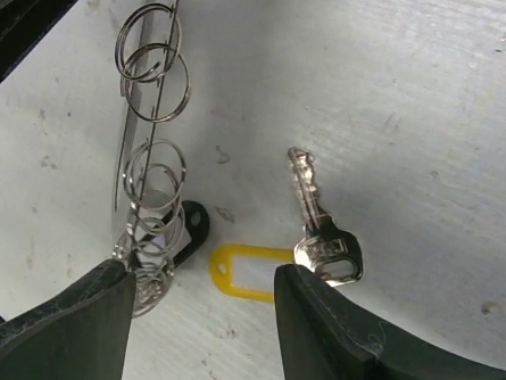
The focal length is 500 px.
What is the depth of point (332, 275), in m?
0.184
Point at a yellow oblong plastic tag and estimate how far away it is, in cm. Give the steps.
Pixel: (249, 274)
Endpoints: (246, 300), (252, 245)
Apparent span = √((252 − 246)² + (300 − 245)²) = 55 px
Physical span ≈ 2.4 cm
Depth = focal length × physical span / apparent span = 500 × 2.4 / 55 = 21.8 cm
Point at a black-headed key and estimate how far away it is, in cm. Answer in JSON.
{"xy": [331, 253], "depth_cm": 18.1}
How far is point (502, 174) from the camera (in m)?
0.146
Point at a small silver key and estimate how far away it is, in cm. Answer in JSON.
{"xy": [315, 223], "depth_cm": 18.3}
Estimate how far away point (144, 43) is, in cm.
21.4
